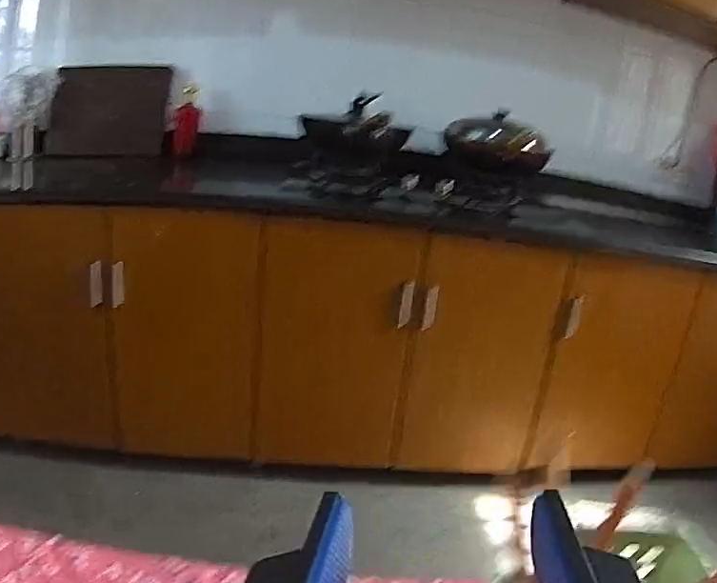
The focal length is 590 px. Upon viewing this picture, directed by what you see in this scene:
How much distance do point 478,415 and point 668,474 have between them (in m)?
0.783

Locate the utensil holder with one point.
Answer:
[646, 565]

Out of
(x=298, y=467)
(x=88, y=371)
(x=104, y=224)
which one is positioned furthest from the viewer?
(x=298, y=467)

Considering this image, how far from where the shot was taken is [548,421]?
60.92 inches

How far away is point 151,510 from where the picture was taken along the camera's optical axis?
4.473 ft

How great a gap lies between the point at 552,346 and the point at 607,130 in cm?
88.8

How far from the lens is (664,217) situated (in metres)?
1.935

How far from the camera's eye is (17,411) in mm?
1439

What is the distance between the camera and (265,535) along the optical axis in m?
1.330

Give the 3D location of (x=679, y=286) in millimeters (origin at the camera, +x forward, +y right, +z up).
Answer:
(1433, 870, 34)

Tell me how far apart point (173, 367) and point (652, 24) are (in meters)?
1.836

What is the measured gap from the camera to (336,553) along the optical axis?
0.101m

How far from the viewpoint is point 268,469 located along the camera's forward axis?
1598 mm

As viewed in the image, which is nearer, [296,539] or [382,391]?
[296,539]

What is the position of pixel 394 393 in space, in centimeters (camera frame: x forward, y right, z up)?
(148.6, 9.2, -26.2)

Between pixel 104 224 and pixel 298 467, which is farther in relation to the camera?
pixel 298 467

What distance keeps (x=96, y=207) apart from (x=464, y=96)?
1.166 metres

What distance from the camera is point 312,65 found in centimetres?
176.1
